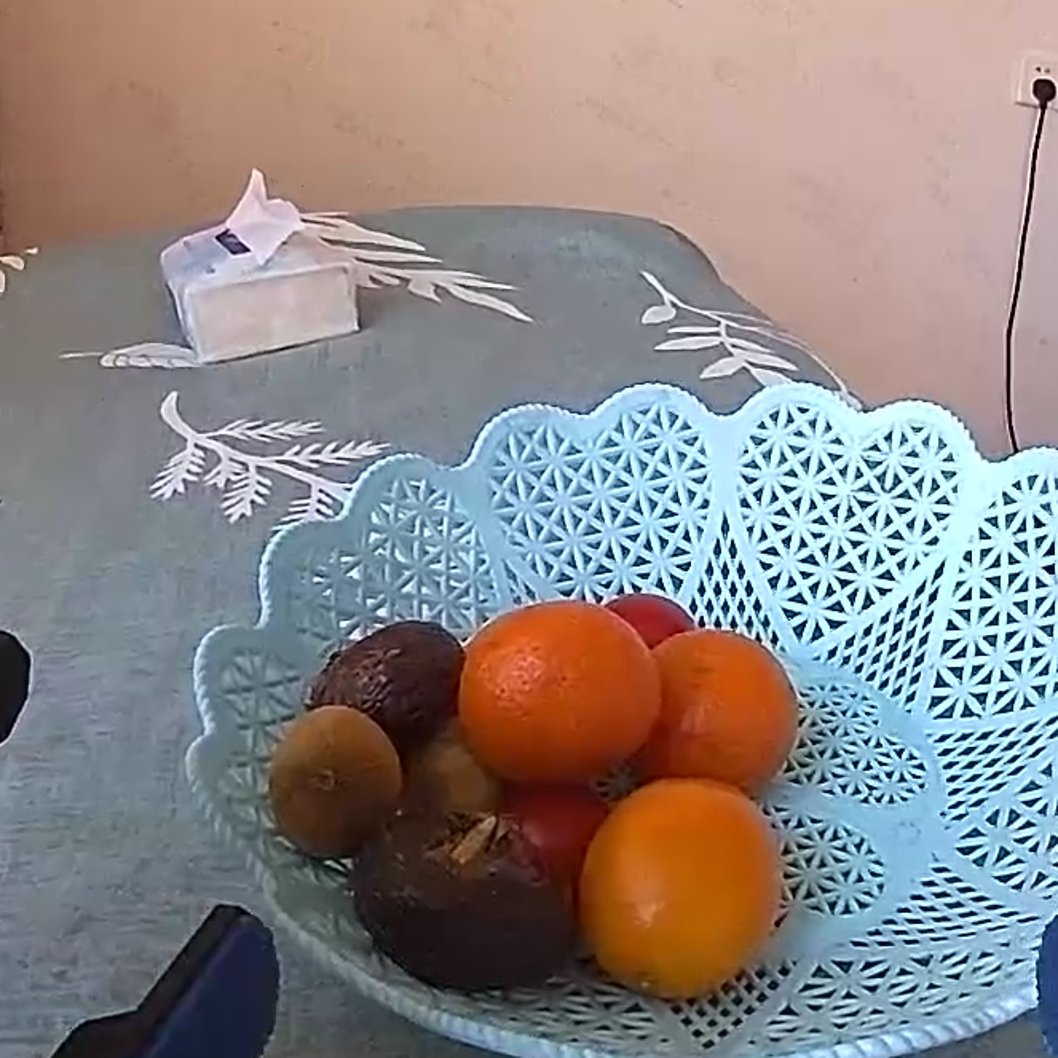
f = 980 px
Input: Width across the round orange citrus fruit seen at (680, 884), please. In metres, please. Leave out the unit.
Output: 0.035
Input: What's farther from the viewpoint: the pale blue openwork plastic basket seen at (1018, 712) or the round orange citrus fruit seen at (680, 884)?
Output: pale blue openwork plastic basket
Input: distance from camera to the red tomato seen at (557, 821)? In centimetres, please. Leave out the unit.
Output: 18.9
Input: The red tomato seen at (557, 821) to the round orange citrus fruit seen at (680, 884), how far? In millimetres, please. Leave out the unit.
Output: 34
